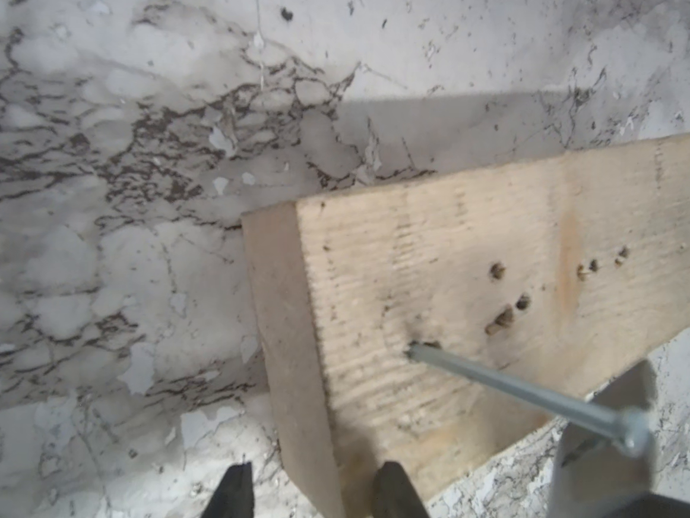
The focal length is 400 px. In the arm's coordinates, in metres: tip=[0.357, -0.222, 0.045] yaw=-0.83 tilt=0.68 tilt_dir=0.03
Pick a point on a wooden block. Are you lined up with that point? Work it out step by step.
Wooden block: pixel (537, 264)
Where the gripper would land if lowered straight down: (254, 431)
Error right in the image ≈ 0.075 m
Error up in the image ≈ 0.048 m
Image right, in the arm's axes = (cos(yaw), sin(yaw)) = (cos(-0.83), sin(-0.83)) = (0.675, -0.738)
Image up, in the arm's axes = (-sin(yaw), cos(yaw)) = (0.738, 0.675)
Move = error right · image right + error up · image up = 0.075 · (0.675, -0.738) + 0.048 · (0.738, 0.675) = (0.086, -0.023) m
Target = tip + move = (0.357, -0.222) + (0.086, -0.023) = (0.443, -0.245) m
Distance to move = √(0.086² + (-0.023)²) = 0.089 m
Lined up (within 0.02 m)? 0.089 ≥ 0.02, so no
